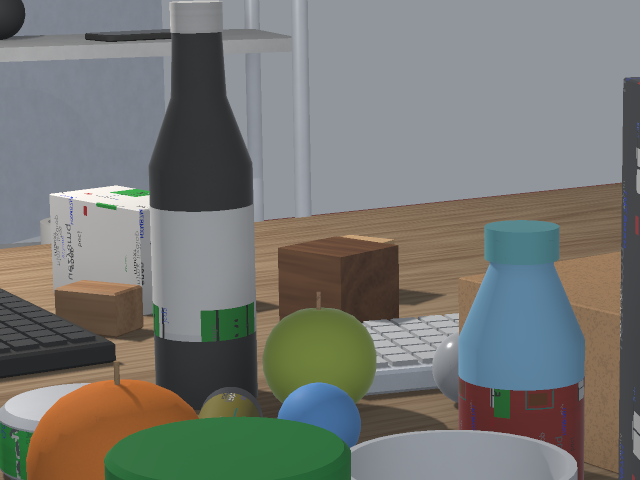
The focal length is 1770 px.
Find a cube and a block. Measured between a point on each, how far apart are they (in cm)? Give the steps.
Cube: at (340, 277), depth: about 116.5 cm
Block: at (101, 306), depth: about 120.0 cm
Gap across the image: about 16.3 cm
Depth gap = 120.0 - 116.5 = 3.5 cm
Total distance = sqrt(gap across the image^2 + depth gap^2) = sqrt(16.3^2 + 3.5^2) = 16.7 cm
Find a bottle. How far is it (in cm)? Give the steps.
Position in the image: (523, 343)
Edge pixels: (521, 220), (521, 435)
Span in the image = 435 - 220 = 215 px
True span: about 8.6 cm
Distance from the camera = focal length * true span / span in the image = 1770 * 8.6 / 215 = 70.8 cm
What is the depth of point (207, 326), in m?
1.006
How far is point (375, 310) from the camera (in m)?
1.194
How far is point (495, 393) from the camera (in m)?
0.698
